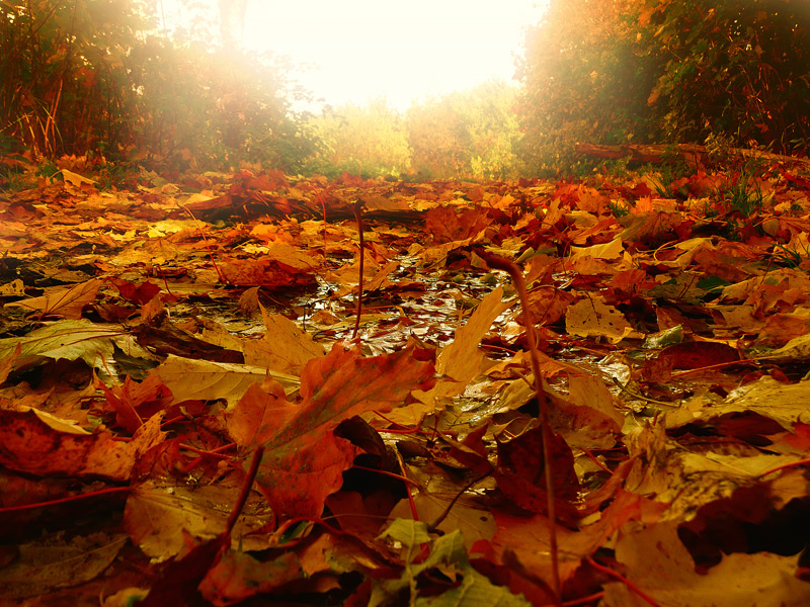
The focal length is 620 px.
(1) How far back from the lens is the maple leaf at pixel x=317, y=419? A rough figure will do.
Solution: 10 in
